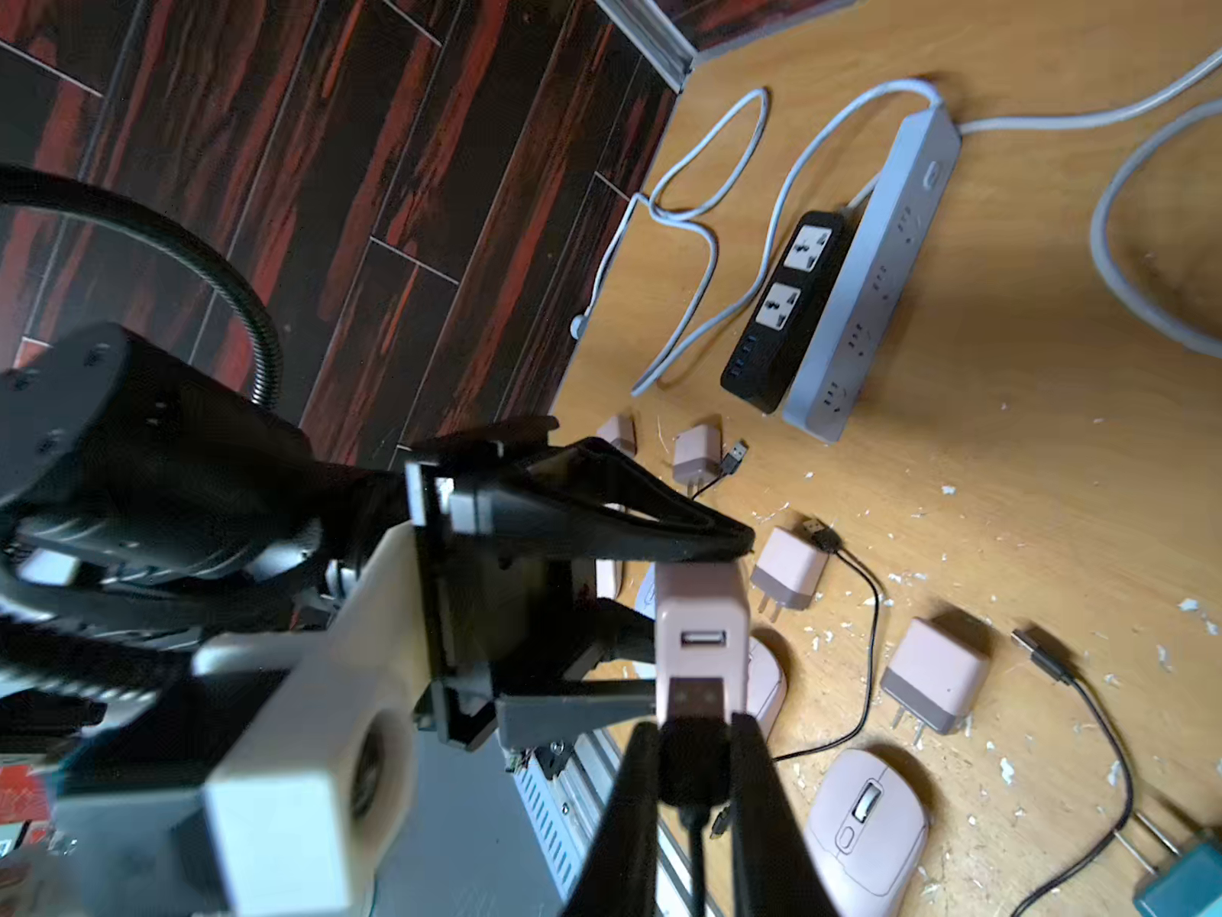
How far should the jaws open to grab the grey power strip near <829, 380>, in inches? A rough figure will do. 2 in.
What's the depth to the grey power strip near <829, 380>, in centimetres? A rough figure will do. 37 cm.
